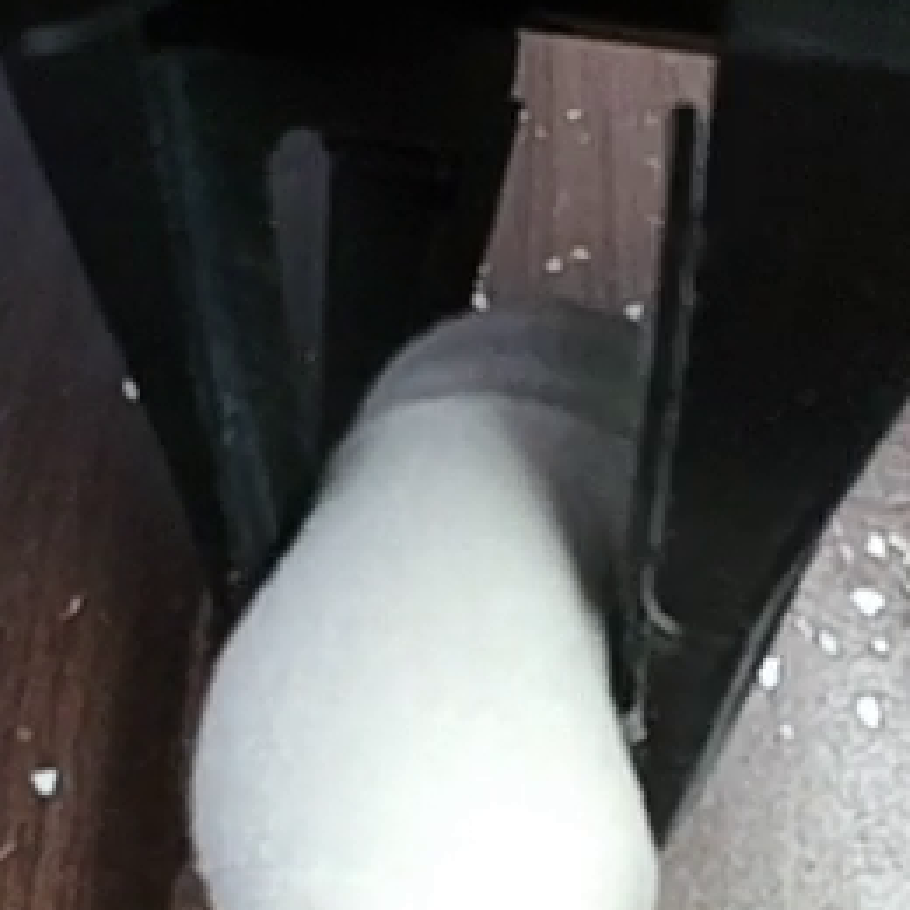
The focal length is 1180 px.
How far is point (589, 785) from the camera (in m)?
0.080
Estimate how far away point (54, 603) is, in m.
0.135
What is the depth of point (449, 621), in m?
0.085
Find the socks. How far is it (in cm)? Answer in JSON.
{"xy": [421, 810], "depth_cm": 7.6}
